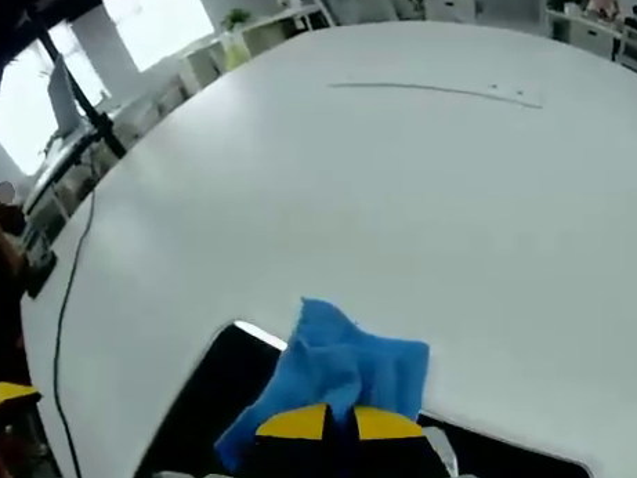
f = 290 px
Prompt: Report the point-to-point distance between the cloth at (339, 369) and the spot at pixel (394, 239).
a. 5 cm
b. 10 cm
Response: b. 10 cm

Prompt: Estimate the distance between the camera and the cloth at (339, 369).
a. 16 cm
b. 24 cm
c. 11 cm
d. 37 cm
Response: c. 11 cm

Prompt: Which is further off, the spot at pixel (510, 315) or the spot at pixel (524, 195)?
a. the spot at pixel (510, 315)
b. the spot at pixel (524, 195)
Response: b. the spot at pixel (524, 195)

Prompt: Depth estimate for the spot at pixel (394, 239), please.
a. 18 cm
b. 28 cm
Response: a. 18 cm

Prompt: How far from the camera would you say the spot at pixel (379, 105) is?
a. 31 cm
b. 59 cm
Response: a. 31 cm

